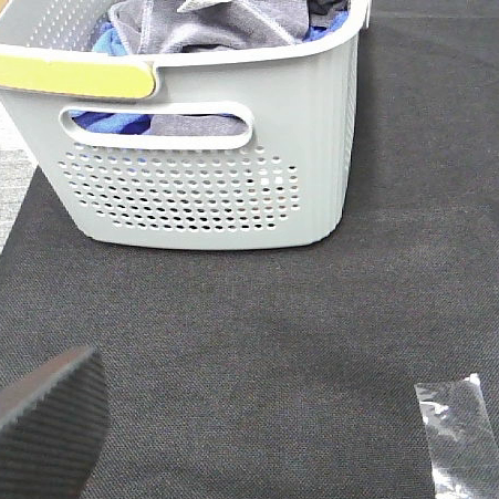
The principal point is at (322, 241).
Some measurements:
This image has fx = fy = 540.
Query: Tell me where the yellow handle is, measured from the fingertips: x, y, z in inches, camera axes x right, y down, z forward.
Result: (-5.6, -5.0, 7.4)
